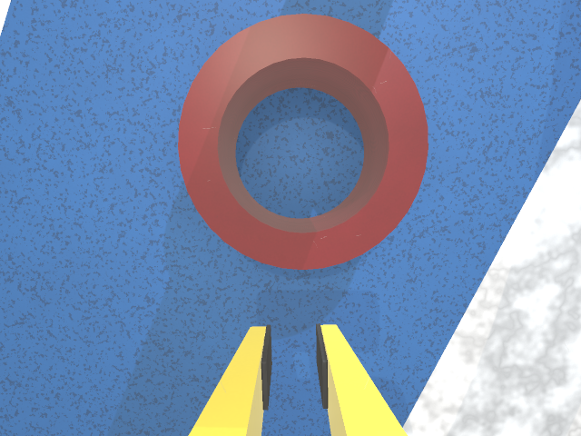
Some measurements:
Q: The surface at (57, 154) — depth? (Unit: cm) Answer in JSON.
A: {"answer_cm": 19.0}
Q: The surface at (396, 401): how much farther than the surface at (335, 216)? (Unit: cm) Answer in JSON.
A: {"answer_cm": 4.3}
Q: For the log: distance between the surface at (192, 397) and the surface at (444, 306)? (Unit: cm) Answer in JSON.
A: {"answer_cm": 17.3}
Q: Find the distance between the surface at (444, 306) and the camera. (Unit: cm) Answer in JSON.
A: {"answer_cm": 20.3}
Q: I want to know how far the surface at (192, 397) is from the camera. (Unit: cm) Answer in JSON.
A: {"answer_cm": 21.1}
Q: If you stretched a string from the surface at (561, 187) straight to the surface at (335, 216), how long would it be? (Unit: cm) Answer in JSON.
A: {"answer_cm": 14.3}
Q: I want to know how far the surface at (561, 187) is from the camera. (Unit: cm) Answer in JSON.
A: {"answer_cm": 19.4}
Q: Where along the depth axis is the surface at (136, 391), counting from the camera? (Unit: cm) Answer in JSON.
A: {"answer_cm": 21.1}
